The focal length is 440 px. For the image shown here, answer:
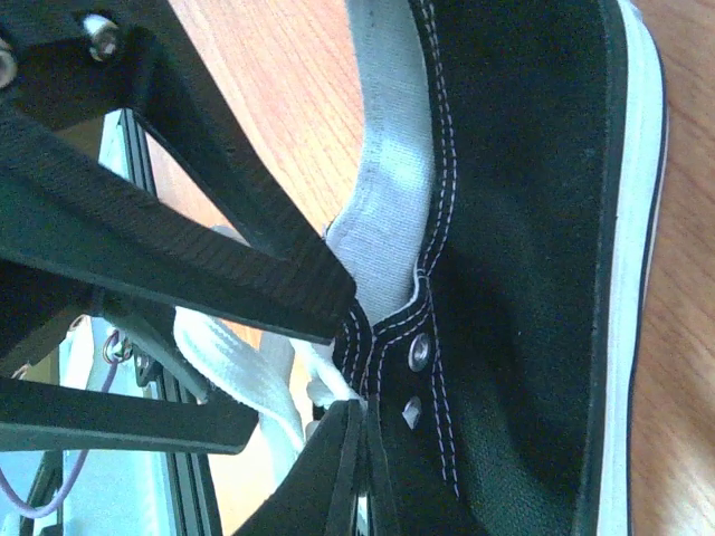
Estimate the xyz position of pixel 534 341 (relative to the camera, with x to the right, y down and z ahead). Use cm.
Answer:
(4.1, 1.7, 10.1)

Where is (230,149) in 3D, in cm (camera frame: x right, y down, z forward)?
(-2.5, -2.3, 8.6)

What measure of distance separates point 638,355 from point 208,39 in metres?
0.378

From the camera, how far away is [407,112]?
0.113 meters

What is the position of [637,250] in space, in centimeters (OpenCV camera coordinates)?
(6.1, -0.4, 9.5)

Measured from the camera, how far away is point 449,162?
0.388 ft

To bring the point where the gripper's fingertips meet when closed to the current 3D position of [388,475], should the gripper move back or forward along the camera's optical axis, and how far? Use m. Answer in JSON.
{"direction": "back", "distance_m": 0.032}

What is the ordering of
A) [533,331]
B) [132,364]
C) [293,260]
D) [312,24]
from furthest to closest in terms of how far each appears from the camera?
1. [132,364]
2. [312,24]
3. [533,331]
4. [293,260]

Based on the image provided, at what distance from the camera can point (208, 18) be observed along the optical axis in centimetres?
36.1

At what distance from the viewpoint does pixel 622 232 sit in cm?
9.3

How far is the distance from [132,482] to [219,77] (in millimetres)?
361

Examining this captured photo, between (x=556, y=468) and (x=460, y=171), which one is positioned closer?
(x=556, y=468)

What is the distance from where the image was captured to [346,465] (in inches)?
2.68

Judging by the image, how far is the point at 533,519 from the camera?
0.098m

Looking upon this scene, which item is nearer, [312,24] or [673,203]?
[673,203]

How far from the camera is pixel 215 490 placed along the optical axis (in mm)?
270

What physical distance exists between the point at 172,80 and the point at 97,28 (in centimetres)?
1.4

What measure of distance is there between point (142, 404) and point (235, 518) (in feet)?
0.591

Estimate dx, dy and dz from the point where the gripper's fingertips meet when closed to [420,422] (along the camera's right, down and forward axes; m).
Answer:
(0.015, 0.005, 0.014)

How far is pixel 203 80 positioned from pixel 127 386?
1.388ft

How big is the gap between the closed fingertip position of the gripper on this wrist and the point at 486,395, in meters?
0.034

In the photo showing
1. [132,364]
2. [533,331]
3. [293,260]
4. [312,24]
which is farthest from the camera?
[132,364]

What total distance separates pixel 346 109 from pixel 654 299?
0.150 metres

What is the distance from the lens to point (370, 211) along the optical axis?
116 mm

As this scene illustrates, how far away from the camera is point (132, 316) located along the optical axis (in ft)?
0.412

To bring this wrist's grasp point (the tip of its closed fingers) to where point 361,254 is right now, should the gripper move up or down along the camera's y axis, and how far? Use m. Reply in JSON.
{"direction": "up", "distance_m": 0.037}

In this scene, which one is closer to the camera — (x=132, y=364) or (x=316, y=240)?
(x=316, y=240)
